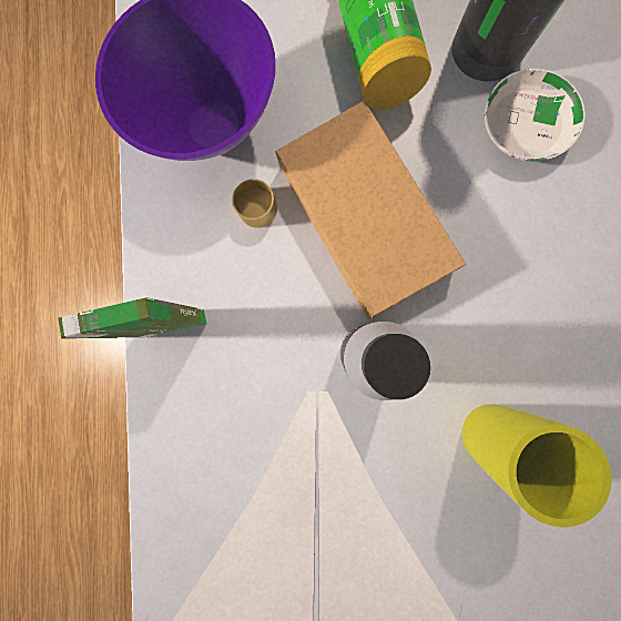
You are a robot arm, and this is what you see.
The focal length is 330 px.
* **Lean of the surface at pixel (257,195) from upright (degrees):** 89 degrees
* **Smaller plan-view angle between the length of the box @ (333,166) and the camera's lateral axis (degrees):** 61 degrees
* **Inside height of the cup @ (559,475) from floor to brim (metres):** 0.067m
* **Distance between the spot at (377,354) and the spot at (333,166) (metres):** 0.162m
